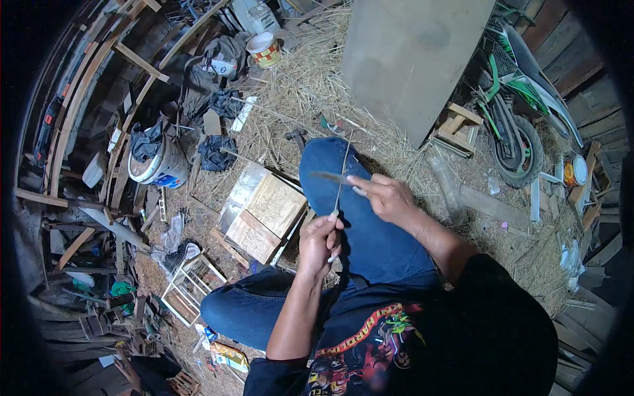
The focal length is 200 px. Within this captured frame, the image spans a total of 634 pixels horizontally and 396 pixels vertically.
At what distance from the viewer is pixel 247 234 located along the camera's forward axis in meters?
0.702

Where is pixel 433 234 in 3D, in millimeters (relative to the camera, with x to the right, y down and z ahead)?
(210, 60, 351)

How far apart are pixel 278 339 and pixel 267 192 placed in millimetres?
517

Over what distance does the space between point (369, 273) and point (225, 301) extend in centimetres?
37.0

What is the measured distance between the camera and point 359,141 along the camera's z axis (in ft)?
3.025

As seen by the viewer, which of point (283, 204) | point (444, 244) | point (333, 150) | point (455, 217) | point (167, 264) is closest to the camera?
point (444, 244)

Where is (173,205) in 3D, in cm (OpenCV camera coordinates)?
(-97.8, 1.0, 105.3)

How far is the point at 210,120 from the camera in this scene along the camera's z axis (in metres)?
1.017

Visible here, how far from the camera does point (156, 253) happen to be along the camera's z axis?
3.018ft

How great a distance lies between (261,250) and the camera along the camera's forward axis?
69.2 cm

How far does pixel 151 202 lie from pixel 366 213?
1.445 metres

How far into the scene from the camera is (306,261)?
14.06 inches

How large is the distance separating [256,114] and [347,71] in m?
0.520

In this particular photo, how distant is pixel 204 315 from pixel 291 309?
30.3cm

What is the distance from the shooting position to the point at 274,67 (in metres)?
0.919

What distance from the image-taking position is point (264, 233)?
2.254 ft

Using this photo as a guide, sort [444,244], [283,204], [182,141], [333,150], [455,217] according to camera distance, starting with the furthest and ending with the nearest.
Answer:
[182,141], [455,217], [283,204], [333,150], [444,244]

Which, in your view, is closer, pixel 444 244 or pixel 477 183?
pixel 444 244

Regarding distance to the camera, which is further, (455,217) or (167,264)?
(167,264)

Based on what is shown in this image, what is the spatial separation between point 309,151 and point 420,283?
40.4 centimetres

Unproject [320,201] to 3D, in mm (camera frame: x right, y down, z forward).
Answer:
(-8, -4, 430)

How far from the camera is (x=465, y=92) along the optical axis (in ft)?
2.714
